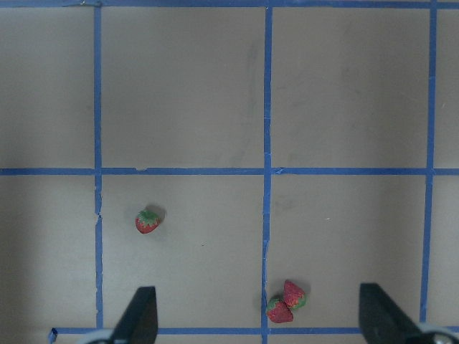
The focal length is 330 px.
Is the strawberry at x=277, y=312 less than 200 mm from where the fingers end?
no

